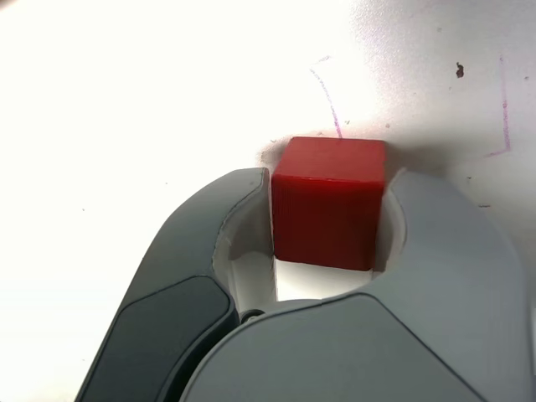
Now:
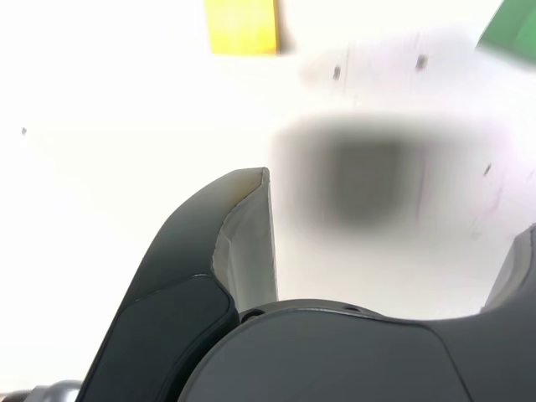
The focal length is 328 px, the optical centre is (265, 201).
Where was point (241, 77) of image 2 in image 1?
[16, 41]
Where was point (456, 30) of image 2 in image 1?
out of view
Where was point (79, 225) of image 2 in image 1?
out of view
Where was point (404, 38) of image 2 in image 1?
out of view
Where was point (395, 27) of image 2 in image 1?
out of view
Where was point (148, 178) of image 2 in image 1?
[13, 203]
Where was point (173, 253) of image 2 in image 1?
on the gripper
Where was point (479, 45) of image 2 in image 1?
out of view
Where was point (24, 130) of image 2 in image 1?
out of view
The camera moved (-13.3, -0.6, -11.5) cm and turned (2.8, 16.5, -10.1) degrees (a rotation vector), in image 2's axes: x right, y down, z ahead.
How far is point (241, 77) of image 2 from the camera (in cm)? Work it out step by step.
Same point in image 1: (16, 41)
Lens distortion: small
Without the rotation = (16, 41) rotated by (-2.8, -16.5, 10.1) degrees = (-122, -48)
Parallax in x = -122 - 241 = -363 px
Pixels from centre = -122 - 265 = -387 px
Depth = (focal length * move right - pixels from centre * move ahead) / parallax = (328 * (-13.3) - (-387) * (-11.5)) / (-363) = (-4362.4 - 4450.5) / (-363) = -8812.9 / (-363) = 24.3 cm
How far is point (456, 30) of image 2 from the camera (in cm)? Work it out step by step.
Same point in image 1: out of view, so can't triangulate
Estimated depth ≈ 21.5 cm
